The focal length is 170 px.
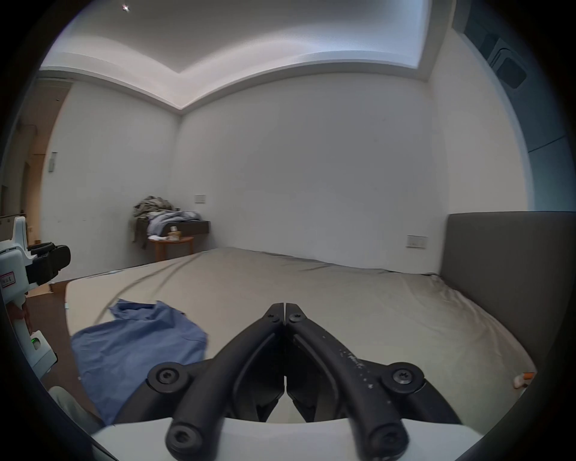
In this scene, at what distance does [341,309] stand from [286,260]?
0.740m

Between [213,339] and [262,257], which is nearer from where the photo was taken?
[213,339]

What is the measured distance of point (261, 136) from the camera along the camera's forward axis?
147.1cm

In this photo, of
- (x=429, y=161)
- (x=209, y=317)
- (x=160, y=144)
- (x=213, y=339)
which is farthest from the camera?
(x=160, y=144)

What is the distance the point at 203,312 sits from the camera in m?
0.538

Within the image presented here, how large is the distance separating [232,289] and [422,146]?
1.684 m

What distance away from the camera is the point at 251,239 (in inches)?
62.15

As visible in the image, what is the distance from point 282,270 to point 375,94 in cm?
169.3

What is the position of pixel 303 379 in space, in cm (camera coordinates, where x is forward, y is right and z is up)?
(6.7, 0.8, -7.8)

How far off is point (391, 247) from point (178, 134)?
2986mm

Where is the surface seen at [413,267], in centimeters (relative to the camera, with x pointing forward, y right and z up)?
(108.6, 98.9, -28.6)

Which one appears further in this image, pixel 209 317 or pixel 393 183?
pixel 393 183

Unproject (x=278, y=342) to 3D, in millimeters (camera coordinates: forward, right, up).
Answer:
(78, -5, -59)

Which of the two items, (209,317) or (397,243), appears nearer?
(209,317)

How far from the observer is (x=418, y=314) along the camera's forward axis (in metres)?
0.542

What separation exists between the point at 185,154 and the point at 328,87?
6.246 ft

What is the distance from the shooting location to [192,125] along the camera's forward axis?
181.6 centimetres

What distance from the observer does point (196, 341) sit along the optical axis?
0.373 metres

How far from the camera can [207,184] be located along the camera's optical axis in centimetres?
174.1

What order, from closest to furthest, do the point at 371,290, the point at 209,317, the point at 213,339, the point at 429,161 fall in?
the point at 213,339 < the point at 209,317 < the point at 371,290 < the point at 429,161

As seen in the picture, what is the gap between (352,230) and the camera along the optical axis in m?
1.256

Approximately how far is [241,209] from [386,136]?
1461mm

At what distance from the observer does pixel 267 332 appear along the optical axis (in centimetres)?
7.4
